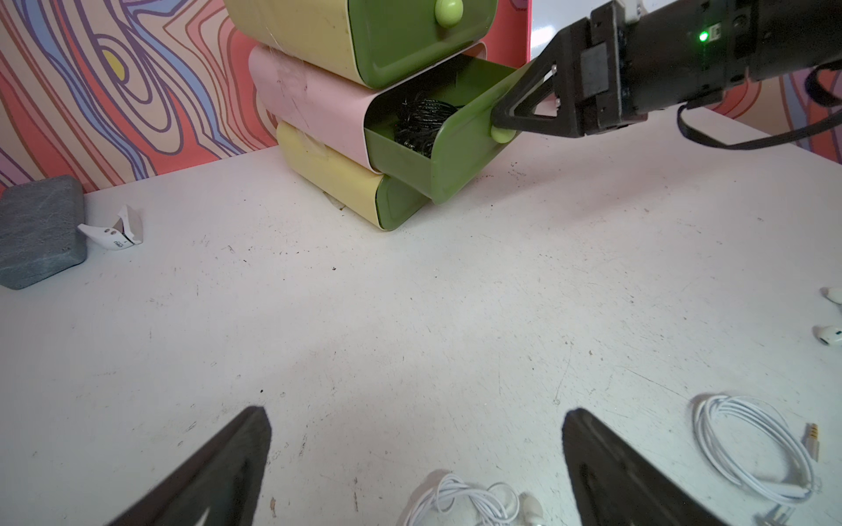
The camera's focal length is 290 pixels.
Input: Which one's nearer to the gripper jaws — the screwed white bracket at (x=121, y=236) or the bottom drawer at (x=369, y=192)?
Output: the bottom drawer
